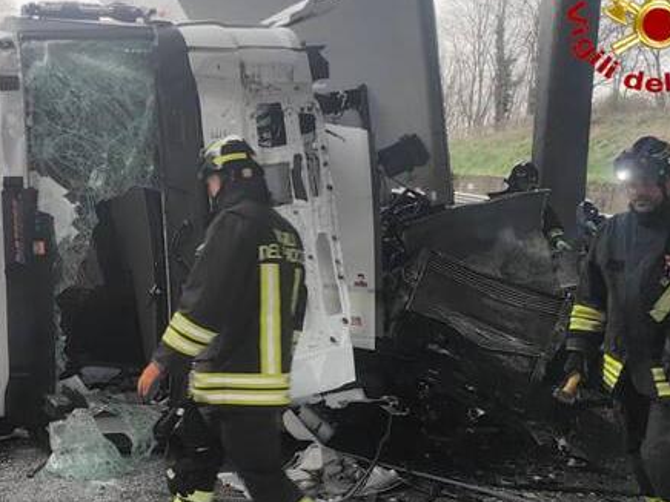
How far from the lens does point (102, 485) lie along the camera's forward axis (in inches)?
130

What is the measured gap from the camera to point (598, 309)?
9.92 feet

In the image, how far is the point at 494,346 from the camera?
3809 mm

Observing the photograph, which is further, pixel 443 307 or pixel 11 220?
pixel 443 307

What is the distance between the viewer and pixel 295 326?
2736mm

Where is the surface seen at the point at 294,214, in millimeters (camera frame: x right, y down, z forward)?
(-178, -161, 3364)

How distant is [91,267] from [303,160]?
1.21 meters

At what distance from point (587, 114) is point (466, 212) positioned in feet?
13.0

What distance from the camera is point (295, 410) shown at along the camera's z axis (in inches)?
153

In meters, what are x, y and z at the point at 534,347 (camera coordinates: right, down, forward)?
(0.99, 0.48, 3.83)

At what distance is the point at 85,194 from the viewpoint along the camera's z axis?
3.36m

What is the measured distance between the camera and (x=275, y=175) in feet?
11.0

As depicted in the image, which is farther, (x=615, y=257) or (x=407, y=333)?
(x=407, y=333)

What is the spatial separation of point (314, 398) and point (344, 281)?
1.75ft

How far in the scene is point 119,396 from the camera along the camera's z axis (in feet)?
12.2

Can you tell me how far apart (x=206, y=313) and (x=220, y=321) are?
0.18 feet

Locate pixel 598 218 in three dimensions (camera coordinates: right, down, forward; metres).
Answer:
(1.65, -0.20, 4.84)

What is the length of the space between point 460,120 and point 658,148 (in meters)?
51.5

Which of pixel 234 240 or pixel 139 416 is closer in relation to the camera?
pixel 234 240

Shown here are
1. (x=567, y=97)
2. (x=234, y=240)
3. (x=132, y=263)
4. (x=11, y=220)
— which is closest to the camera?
(x=234, y=240)

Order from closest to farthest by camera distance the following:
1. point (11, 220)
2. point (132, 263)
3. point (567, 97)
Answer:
point (11, 220) < point (132, 263) < point (567, 97)

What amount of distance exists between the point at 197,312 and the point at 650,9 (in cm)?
907

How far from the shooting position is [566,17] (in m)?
7.12
